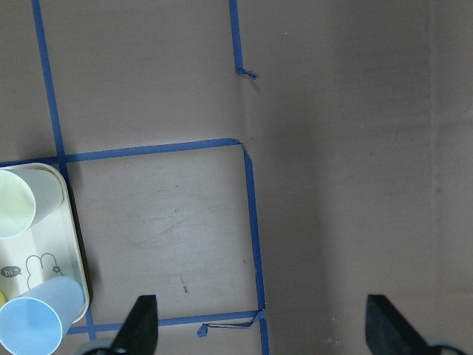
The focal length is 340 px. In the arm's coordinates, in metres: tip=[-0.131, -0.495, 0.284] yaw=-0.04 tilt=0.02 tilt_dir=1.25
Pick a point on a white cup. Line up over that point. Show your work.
White cup: at (30, 192)
Going straight down, the gripper lands at: (248, 201)
Error right in the image: about -0.239 m
Error up in the image: about 0.027 m
Image right, in the arm's axes = (cos(yaw), sin(yaw)) = (cos(-0.04), sin(-0.04)) = (0.999, -0.040)
Image up, in the arm's axes = (-sin(yaw), cos(yaw)) = (0.040, 0.999)
Move = error right * image right + error up * image up = -0.239 * (0.999, -0.040) + 0.027 * (0.040, 0.999) = (-0.238, 0.037) m
New position = tip + move = (-0.131, -0.495) + (-0.238, 0.037) = (-0.369, -0.458) m
Length of the move = sqrt((-0.238)^2 + 0.037^2) = 0.241 m
Already lined up (within 0.02 m)? 0.241 >= 0.02, so no
